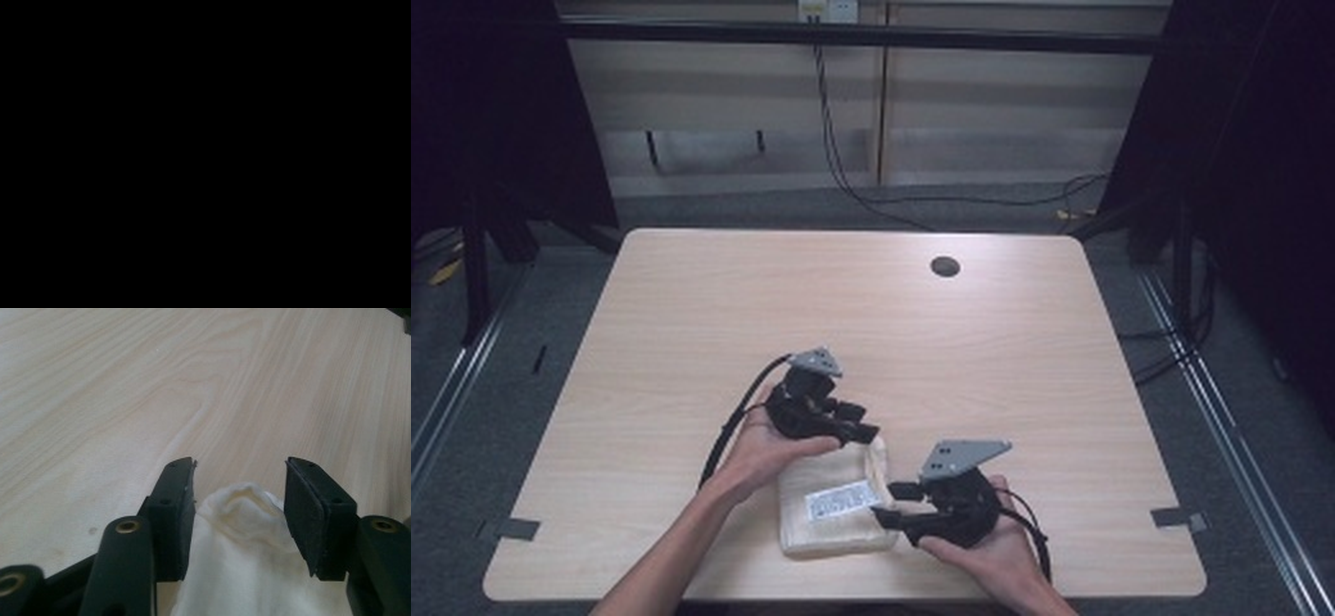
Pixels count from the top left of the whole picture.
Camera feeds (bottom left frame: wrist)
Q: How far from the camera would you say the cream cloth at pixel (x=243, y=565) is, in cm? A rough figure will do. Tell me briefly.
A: In this image, the depth of the cream cloth at pixel (x=243, y=565) is roughly 13 centimeters.
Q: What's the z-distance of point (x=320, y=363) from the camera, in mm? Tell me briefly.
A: In this image, the depth of point (x=320, y=363) is roughly 243 millimeters.
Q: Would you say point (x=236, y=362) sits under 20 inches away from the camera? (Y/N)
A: Y
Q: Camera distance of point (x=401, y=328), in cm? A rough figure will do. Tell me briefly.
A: In camera coordinates, point (x=401, y=328) has a depth of 33 centimeters.
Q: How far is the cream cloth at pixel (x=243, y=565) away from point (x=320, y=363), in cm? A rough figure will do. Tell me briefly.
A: Measured in 3D, the distance from the cream cloth at pixel (x=243, y=565) to point (x=320, y=363) is 19 centimeters.
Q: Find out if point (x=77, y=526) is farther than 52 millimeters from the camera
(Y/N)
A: Y
